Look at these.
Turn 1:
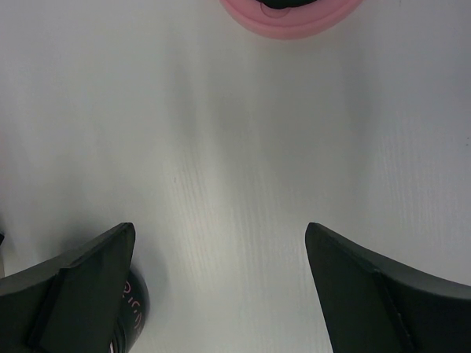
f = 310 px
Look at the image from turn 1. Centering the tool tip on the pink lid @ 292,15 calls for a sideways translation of 48 millimeters right.
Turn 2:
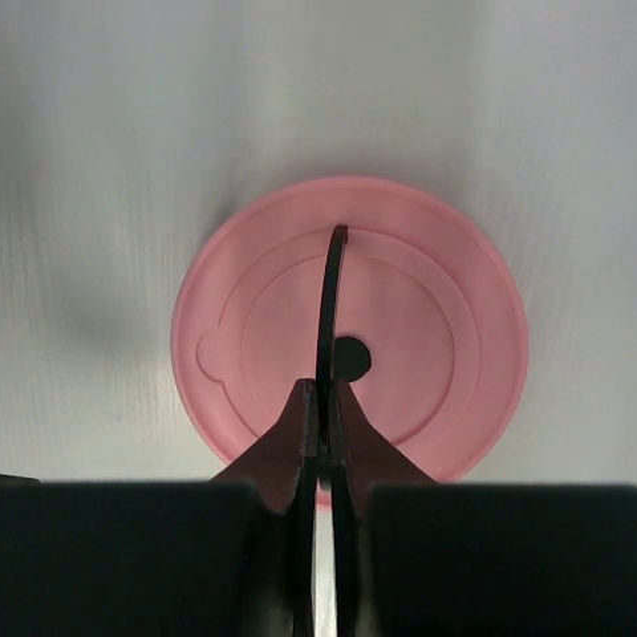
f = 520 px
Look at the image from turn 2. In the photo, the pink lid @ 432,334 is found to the right of the gripper.
